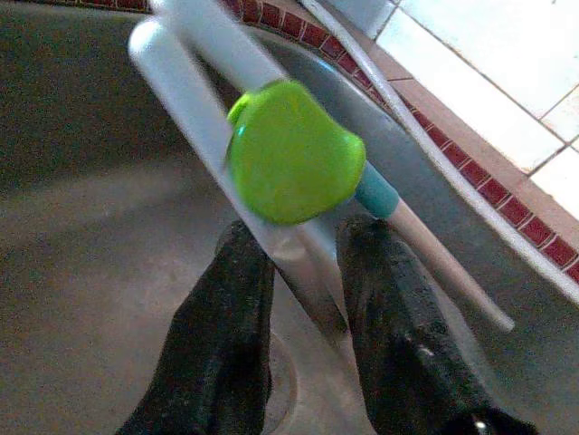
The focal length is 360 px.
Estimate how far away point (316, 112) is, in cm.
6.7
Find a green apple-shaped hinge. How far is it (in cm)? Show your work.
Pixel: (295, 150)
Endpoints: (232, 107), (337, 203)
Apparent size = sqrt((337 - 232)^2 + (203 - 107)^2) = 142 px
True size: about 2.7 cm
Distance = focal length * true size / apparent size = 360 * 2.7 / 142 = 6.8 cm
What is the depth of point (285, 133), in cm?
6.6
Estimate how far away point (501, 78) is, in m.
0.30
